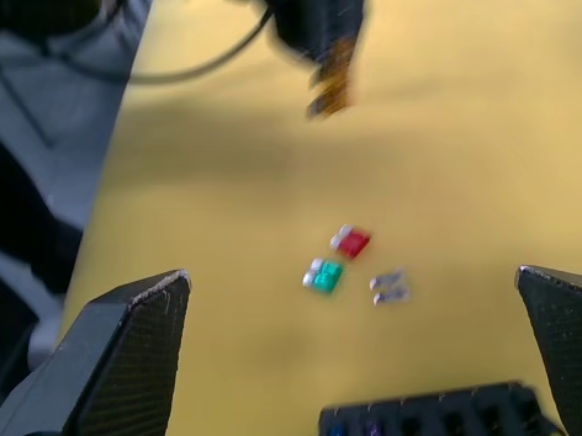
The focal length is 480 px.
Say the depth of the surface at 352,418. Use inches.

I'd estimate 7.6 in.

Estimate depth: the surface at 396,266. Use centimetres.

It's about 26.4 cm away.

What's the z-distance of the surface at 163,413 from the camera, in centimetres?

Roughly 8.6 cm.

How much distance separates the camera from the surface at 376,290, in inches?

That's 10.1 in.

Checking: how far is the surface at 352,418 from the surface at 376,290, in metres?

I'd say 0.079 m.

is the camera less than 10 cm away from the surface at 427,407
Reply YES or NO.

NO

